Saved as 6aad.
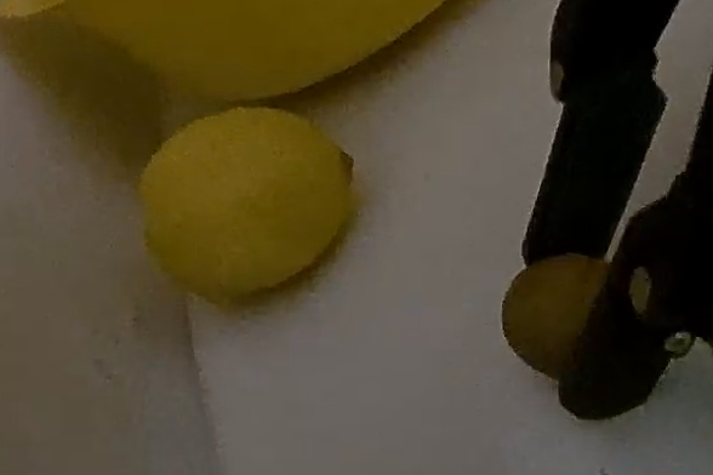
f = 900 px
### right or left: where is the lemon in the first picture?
Left

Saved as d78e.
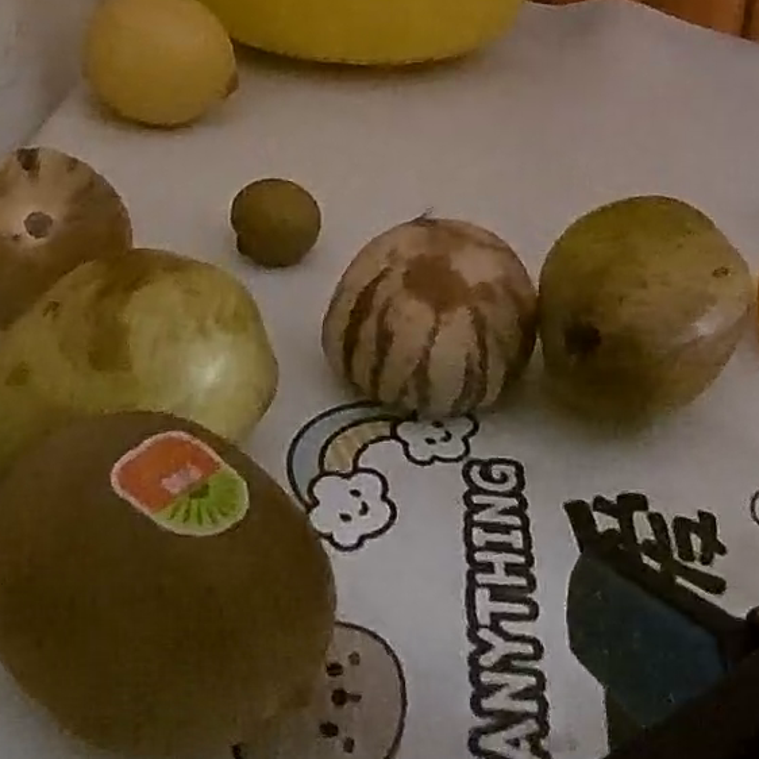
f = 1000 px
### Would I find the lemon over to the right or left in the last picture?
Left

